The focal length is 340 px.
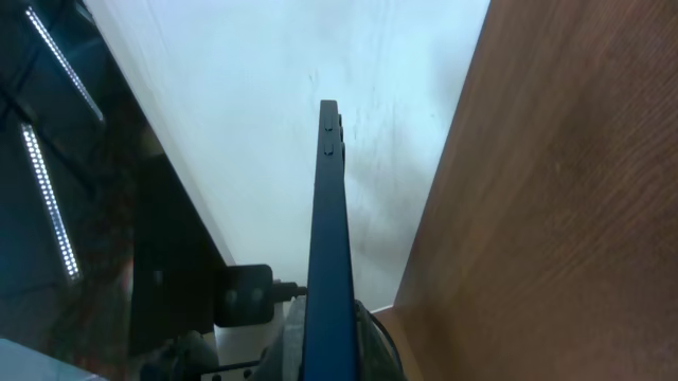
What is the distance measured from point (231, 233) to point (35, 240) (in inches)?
92.05

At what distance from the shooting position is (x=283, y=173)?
48.9 centimetres

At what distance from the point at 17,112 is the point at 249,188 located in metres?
2.639

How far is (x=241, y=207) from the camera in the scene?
52.4cm

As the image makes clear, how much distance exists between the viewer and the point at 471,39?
404 mm

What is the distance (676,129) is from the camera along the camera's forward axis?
23.4 cm

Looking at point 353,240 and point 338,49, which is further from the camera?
point 353,240

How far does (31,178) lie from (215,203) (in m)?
2.454

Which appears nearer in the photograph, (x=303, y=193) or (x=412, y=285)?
(x=303, y=193)

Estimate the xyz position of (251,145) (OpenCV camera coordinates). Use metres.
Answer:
(-0.107, -0.056, 0.436)

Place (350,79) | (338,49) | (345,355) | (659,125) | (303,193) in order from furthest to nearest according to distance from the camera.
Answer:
(303,193)
(350,79)
(338,49)
(659,125)
(345,355)

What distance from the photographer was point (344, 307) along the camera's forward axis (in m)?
0.068

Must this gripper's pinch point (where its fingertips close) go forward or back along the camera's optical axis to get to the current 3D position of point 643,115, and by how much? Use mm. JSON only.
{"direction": "forward", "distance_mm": 156}

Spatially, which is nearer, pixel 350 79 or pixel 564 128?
pixel 564 128

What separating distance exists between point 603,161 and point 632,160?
0.081 feet

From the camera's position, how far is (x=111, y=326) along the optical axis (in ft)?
7.593

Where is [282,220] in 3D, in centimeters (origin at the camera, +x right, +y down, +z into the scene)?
(-8.9, 5.2, 57.5)

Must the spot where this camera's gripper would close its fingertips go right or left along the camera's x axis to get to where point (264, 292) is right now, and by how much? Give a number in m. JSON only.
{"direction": "left", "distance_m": 0.053}

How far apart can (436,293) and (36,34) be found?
9.796 feet

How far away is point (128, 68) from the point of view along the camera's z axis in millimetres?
324

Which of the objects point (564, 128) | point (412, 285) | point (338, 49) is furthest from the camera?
point (412, 285)

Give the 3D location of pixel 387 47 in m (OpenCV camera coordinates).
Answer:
(0.057, -0.157, 0.379)

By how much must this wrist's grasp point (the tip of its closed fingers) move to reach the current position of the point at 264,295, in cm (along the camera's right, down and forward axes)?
(-5.3, 4.4, 15.9)

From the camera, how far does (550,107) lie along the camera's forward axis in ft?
1.082

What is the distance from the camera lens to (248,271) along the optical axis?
0.840ft

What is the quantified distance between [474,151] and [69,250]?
2.669m

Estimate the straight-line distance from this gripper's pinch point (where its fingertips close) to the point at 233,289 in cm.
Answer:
17.3
